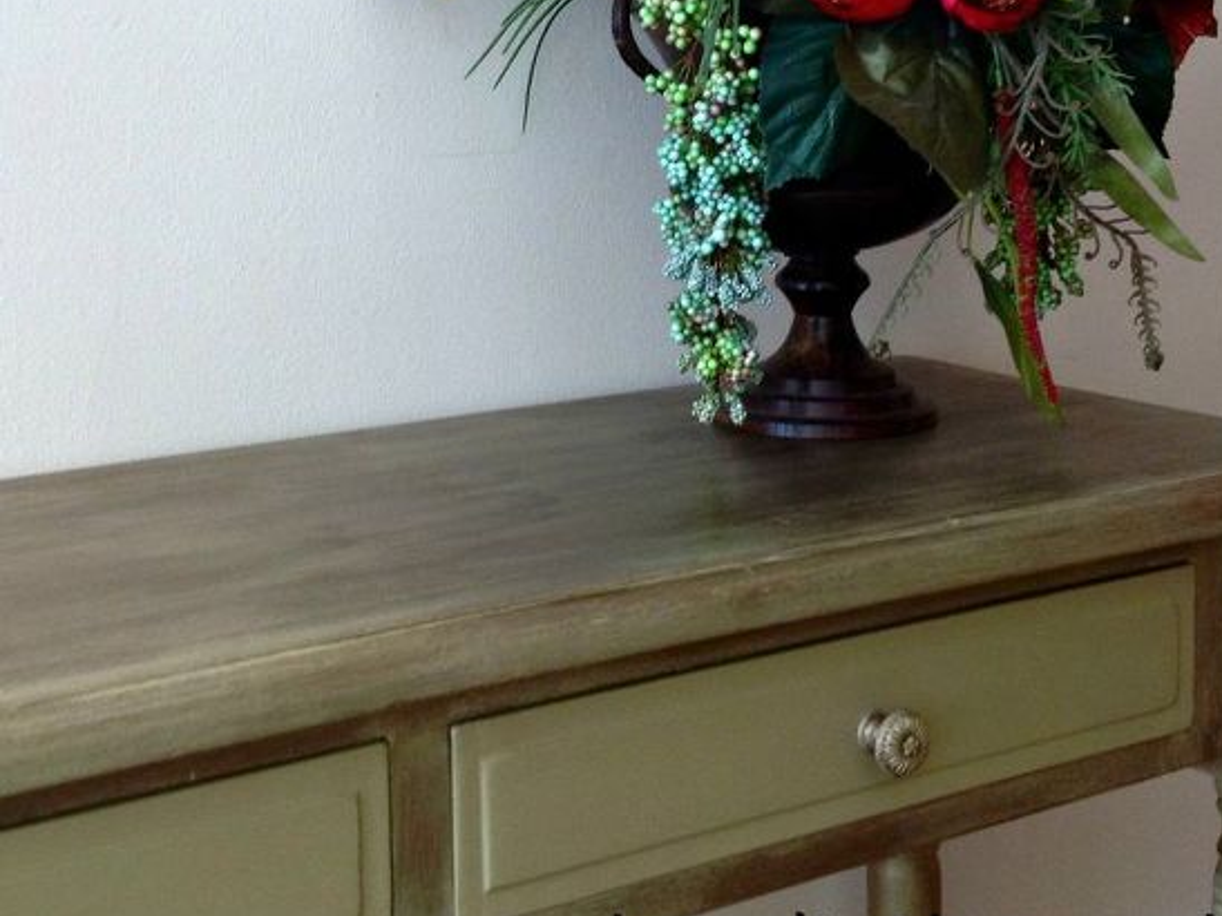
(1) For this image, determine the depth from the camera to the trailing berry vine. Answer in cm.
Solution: 150 cm
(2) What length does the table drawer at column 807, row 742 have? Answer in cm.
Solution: 38 cm
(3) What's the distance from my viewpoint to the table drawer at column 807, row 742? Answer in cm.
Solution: 142 cm
